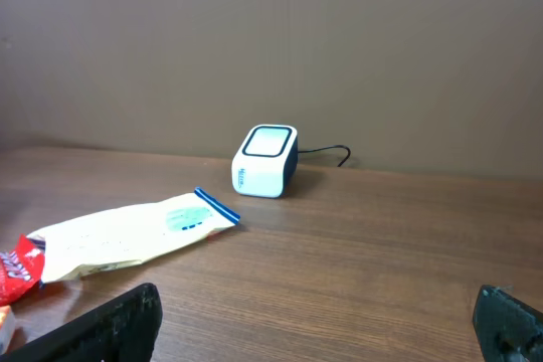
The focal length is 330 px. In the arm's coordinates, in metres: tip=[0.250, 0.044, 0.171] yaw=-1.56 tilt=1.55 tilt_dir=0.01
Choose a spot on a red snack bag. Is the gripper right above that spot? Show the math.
Red snack bag: at (22, 261)
Where the gripper would land: below the image
Offset right in the image ~ -0.335 m
Offset up in the image ~ 0.213 m
Image right, in the arm's axes = (cos(yaw), sin(yaw)) = (cos(-1.56), sin(-1.56)) = (0.011, -1.000)
Image up, in the arm's axes = (-sin(yaw), cos(yaw)) = (1.000, 0.011)
Move = offset right * image right + offset up * image up = -0.335 * (0.011, -1.000) + 0.213 * (1.000, 0.011) = (0.209, 0.337) m
Target = tip + move = (0.250, 0.044) + (0.209, 0.337) = (0.459, 0.381) m
Length of the move = sqrt(0.209**2 + 0.337**2) = 0.397 m
Lined up (within 0.02 m)? 0.397 >= 0.02, so no
